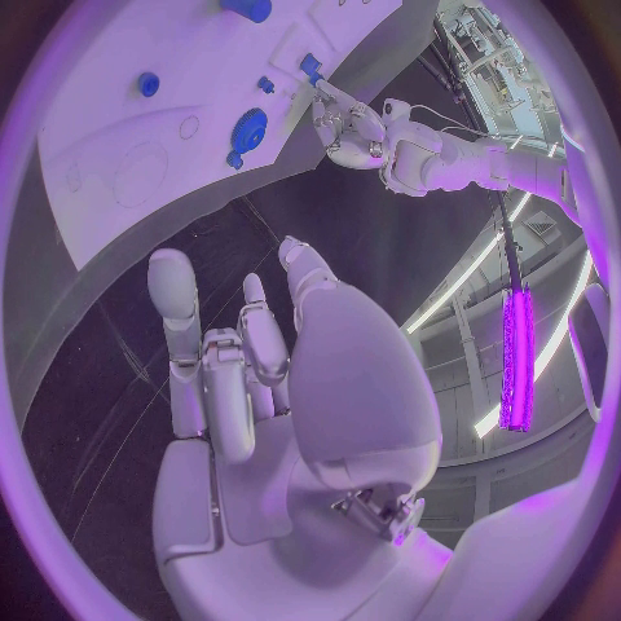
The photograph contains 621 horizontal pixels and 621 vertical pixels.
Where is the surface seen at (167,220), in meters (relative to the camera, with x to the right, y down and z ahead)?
(-0.202, -0.106, 0.200)

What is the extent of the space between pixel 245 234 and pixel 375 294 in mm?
894

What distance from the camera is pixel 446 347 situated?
219.6 cm

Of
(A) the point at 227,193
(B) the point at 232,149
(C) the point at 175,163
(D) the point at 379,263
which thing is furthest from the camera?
(D) the point at 379,263

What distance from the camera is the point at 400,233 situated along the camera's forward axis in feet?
2.878

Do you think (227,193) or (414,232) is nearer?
(227,193)

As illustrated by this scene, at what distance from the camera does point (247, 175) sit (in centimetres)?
31.6

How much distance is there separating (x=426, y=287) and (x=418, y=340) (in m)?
1.988

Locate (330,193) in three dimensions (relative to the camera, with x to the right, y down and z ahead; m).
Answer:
(0.137, -0.483, 0.826)

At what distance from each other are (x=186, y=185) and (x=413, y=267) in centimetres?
116.7

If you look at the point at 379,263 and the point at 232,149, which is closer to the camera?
the point at 232,149

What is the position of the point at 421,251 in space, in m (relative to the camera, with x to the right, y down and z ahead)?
(0.716, -0.284, 0.905)

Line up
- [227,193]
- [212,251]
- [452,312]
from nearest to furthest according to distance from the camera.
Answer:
1. [227,193]
2. [212,251]
3. [452,312]

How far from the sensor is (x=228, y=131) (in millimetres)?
173

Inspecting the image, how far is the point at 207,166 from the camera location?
193 millimetres

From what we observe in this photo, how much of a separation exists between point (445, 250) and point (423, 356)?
2.214m

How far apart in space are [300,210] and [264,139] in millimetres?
701

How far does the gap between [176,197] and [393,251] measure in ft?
3.467

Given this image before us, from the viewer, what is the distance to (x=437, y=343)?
2.357m

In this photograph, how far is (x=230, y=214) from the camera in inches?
33.44

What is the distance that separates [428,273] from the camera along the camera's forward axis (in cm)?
97.4

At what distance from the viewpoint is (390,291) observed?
1117mm

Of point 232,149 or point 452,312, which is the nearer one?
point 232,149
